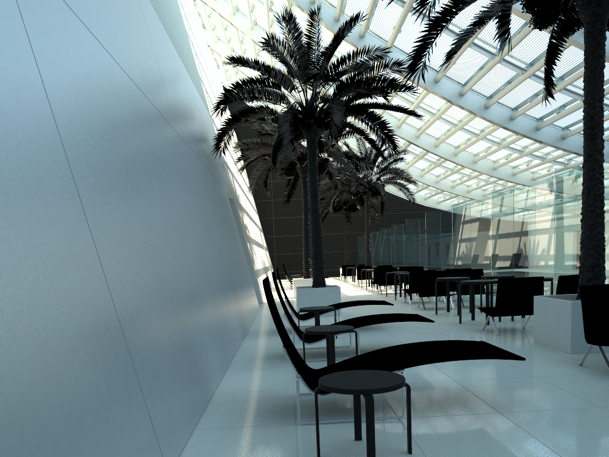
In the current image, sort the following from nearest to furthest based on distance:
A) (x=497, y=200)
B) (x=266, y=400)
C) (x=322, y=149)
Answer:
(x=266, y=400) < (x=497, y=200) < (x=322, y=149)

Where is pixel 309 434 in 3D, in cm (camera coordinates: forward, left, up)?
(372, -4, -151)

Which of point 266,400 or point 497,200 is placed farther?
point 497,200

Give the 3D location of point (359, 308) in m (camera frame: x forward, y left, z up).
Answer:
(13.42, -1.40, -2.02)

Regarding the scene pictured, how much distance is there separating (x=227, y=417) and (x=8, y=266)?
265cm

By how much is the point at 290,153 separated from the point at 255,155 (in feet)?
22.0

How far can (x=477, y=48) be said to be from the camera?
16.0 m

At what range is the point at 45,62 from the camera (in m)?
3.33

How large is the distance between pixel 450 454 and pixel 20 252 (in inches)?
106

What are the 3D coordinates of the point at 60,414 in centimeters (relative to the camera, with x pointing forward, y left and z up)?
(206, 99, -75)

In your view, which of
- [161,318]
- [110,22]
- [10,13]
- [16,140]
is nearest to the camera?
[16,140]

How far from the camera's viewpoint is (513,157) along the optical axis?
22.8 m

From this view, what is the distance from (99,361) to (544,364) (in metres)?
4.95

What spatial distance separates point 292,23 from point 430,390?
28.9 feet

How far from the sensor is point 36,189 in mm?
2588

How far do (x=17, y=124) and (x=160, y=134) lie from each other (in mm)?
4092

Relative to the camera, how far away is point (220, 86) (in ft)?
110

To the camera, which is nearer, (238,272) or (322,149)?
(238,272)

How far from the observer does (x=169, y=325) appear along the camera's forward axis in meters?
4.22

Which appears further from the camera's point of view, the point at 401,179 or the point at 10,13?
the point at 401,179

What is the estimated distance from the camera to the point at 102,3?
557 centimetres

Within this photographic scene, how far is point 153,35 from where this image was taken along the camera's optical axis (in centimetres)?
877

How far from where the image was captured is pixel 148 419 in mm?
3038
